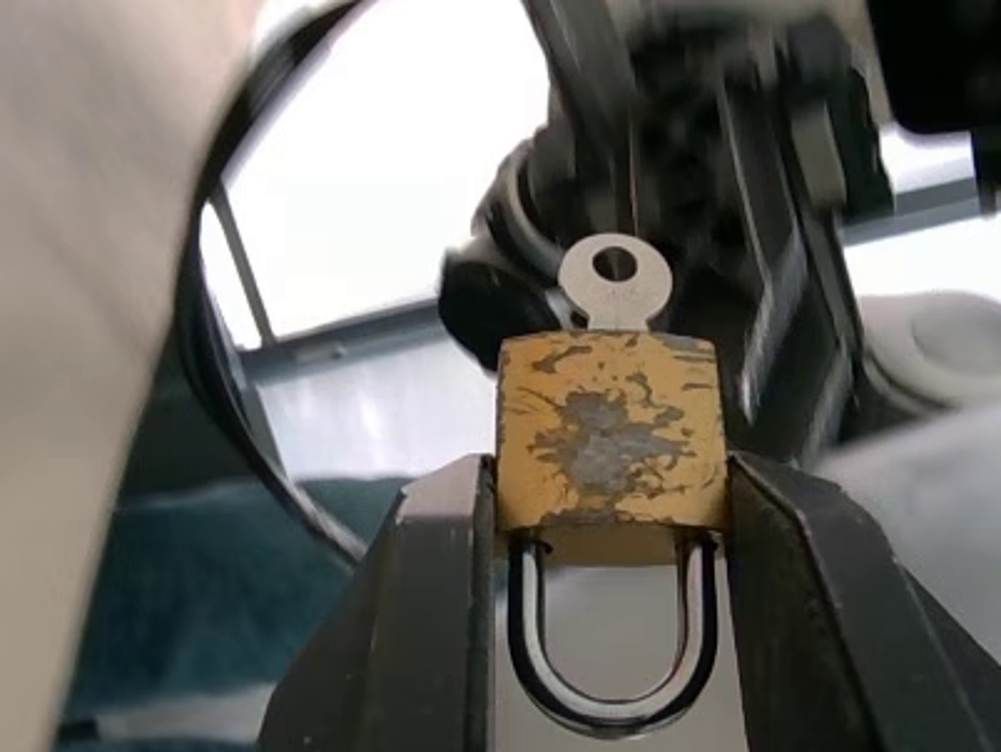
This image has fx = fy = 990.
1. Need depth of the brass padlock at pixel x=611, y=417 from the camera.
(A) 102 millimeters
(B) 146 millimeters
A
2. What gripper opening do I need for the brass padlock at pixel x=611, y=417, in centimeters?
2.3 centimeters.
